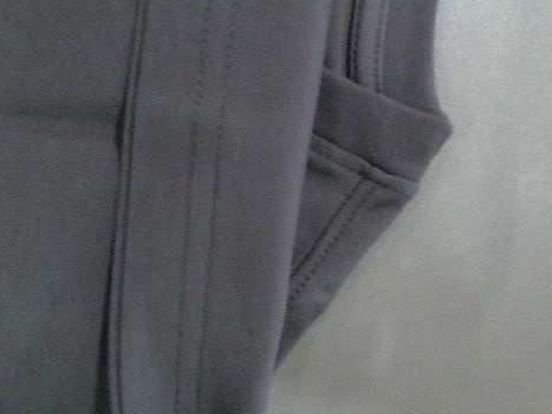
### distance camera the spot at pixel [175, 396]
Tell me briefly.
About 5.5 in from the camera.

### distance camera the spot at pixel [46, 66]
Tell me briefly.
About 5.1 in from the camera.

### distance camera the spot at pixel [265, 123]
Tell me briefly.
About 5.5 in from the camera.

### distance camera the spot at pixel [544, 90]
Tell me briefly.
About 6.2 in from the camera.

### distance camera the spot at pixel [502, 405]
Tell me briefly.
About 6.5 in from the camera.

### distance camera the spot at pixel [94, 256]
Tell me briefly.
About 5.3 in from the camera.

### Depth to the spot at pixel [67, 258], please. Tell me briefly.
About 5.2 in.

